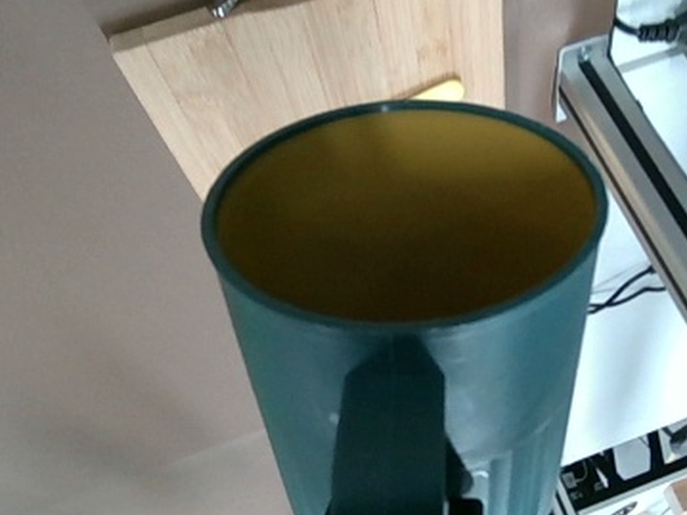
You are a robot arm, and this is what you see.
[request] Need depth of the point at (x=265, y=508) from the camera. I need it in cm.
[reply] Approximately 120.2 centimeters.
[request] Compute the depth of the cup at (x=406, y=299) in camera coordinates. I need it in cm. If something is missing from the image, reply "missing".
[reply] Approximately 18.4 centimeters.
